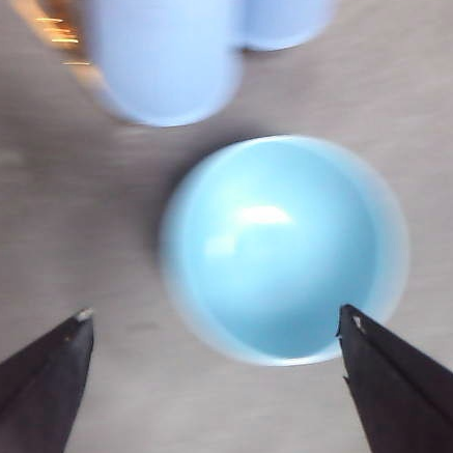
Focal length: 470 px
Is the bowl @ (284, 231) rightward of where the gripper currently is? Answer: yes
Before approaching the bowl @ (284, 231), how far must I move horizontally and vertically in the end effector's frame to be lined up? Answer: right by 4.3 centimetres / down by 5.0 centimetres
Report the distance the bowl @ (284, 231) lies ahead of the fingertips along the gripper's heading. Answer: 17.7 centimetres
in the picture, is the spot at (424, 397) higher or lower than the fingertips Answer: lower
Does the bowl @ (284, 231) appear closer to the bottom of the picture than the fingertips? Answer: no
